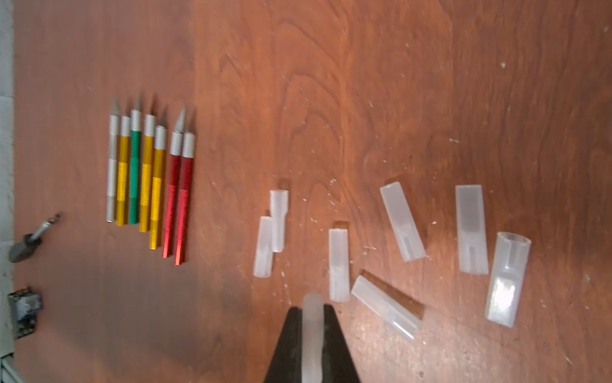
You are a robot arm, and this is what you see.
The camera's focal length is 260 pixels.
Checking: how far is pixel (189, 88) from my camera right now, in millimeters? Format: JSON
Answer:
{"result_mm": 244}
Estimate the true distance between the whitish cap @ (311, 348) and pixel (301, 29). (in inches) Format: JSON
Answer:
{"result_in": 7.1}
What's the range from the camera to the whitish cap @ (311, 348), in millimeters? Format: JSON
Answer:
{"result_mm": 78}
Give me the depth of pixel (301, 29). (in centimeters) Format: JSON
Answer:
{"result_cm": 18.1}
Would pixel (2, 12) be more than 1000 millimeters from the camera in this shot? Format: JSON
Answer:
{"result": false}
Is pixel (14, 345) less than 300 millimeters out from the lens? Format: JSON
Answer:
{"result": false}
